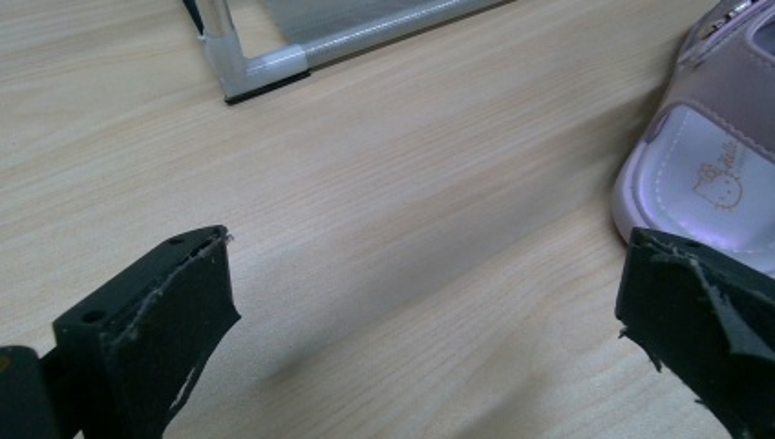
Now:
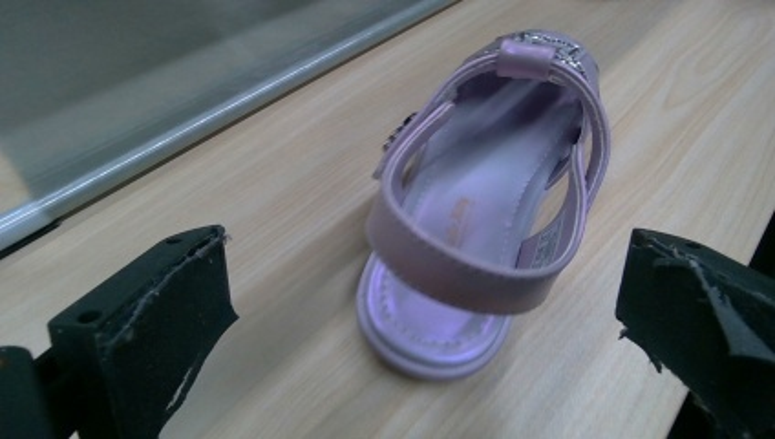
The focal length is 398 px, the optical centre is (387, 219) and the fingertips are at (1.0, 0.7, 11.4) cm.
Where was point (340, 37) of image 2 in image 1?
out of view
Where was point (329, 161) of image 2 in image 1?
[566, 67]
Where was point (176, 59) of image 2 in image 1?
out of view
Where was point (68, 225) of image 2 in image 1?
[318, 77]
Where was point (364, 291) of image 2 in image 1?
[633, 184]
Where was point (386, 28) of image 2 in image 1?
out of view
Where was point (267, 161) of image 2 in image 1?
[502, 56]
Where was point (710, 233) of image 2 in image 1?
out of view
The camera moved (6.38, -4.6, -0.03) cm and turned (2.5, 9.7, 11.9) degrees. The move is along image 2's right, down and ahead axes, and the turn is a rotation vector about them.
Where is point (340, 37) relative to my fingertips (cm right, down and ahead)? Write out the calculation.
Same point in image 1: out of view, so can't triangulate
Depth by eye ~ 23.2 cm
Right of the camera = (x - centre x) * depth / focal length = (340 - 387) * 23.2 / 398 = -2.7 cm
Down from the camera = (y - centre y) * depth / focal length = (37 - 219) * 23.2 / 398 = -10.6 cm
Offset = (right, down, depth) - fingertips = (-2.7, -10.6, 23.2) - (1.0, 0.7, 11.4) = (-3.7, -11.3, 11.8) cm
Between the fingers? no
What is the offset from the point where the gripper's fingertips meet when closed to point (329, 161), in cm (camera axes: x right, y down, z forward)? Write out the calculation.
Same point in image 1: (566, 67)
Lens distortion: small
Without the rotation = (566, 67) rotated by (-2.5, -9.7, -11.9) degrees = (458, 69)
Disparity in x = 458 - 329 = 129 px
Pixels from centre = 458 - 387 = 71 px
Depth = (focal length * move right - pixels from centre * move ahead) / disparity = (398 * 6.38 - 71 * (-0.03)) / 129 = (2539.24 - (-2.13)) / 129 = 2541.37 / 129 = 19.7 cm
Right of the camera = (x - centre x) * depth / focal length = (329 - 387) * 19.7 / 398 = -2.9 cm
Down from the camera = (y - centre y) * depth / focal length = (161 - 219) * 19.7 / 398 = -2.9 cm
Offset = (right, down, depth) - fingertips = (-2.9, -2.9, 19.7) - (1.0, 0.7, 11.4) = (-3.9, -3.6, 8.3) cm
Between the fingers? no
